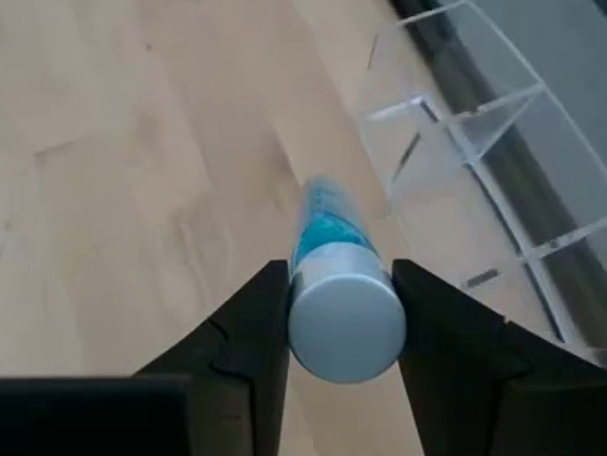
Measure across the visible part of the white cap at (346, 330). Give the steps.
Real size ≈ 2.6 cm
Opposite edges: (346, 244), (346, 382)
Size in the image = 382 − 244 = 138 px
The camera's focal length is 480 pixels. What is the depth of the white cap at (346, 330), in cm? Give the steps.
Distance from the camera = focal length × real size ÷ size in the image = 480 × 2.6 ÷ 138 = 9.0 cm
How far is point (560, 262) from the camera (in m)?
0.262
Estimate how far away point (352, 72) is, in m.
0.310
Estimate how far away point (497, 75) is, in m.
0.291
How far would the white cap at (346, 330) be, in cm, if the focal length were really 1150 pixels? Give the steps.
Distance from the camera = focal length × real size ÷ size in the image = 1150 × 2.6 ÷ 138 = 21.7 cm
